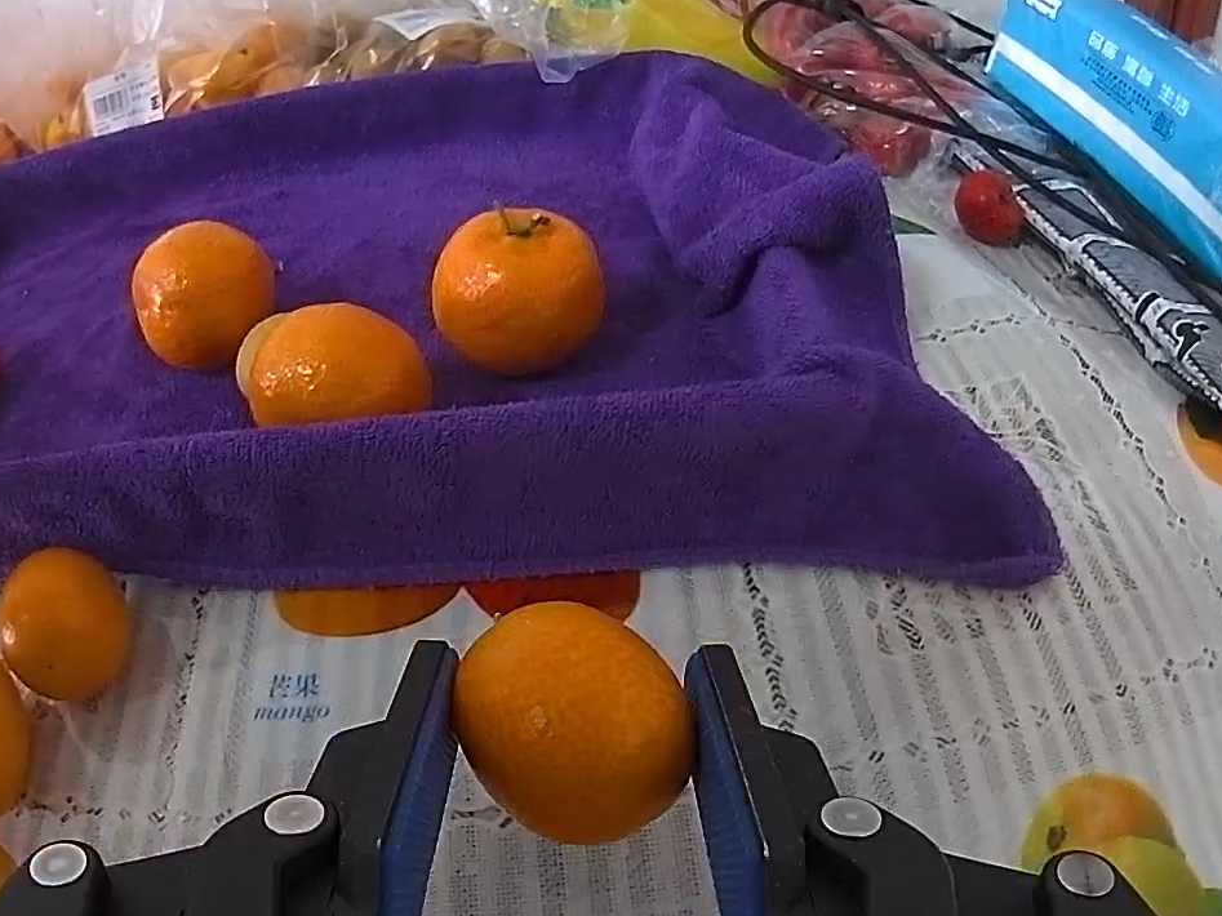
> What would you say the width of the orange at pixel x=574, y=724 is?
(A) 0.8 centimetres (B) 1.3 centimetres (C) 2.1 centimetres (D) 3.5 centimetres
D
> Could you work out the distance between the orange at pixel x=574, y=724 and the small red fruit at pixel x=991, y=217?
(A) 11.3 centimetres (B) 24.9 centimetres
B
> Please identify which of the purple towel at pixel x=747, y=409 and the orange at pixel x=574, y=724 is nearest the camera.
(A) the orange (B) the purple towel
A
